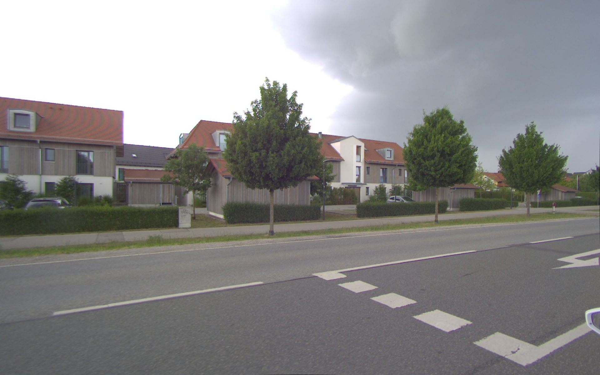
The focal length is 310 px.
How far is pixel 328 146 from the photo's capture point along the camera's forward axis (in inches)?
1731

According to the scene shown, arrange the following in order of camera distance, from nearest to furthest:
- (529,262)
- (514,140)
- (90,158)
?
(529,262)
(514,140)
(90,158)

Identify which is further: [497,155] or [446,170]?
[497,155]

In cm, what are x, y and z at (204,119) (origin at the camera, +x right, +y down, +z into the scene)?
(-1220, -836, 3830)

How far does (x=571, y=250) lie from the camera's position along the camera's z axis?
25.6ft

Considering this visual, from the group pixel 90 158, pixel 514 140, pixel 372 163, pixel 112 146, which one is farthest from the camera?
pixel 372 163

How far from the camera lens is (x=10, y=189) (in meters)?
23.9

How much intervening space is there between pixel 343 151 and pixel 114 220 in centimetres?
3214

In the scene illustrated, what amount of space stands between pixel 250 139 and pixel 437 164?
11.9 m

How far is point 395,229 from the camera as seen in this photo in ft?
42.1

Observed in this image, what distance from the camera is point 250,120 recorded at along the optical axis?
1293cm

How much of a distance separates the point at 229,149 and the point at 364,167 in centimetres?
3436

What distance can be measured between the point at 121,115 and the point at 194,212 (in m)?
16.8

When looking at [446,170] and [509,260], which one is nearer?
[509,260]

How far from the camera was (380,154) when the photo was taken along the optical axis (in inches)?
1876

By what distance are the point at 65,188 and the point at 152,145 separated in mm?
39295

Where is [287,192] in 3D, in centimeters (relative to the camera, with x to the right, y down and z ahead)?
(-105, 22, 2215)

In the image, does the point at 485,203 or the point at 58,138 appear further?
the point at 485,203

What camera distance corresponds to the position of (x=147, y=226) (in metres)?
16.0

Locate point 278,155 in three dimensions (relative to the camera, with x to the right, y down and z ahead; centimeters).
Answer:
(-95, -135, 1253)

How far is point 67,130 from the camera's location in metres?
28.0

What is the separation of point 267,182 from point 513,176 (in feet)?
75.0

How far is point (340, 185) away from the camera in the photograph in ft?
131
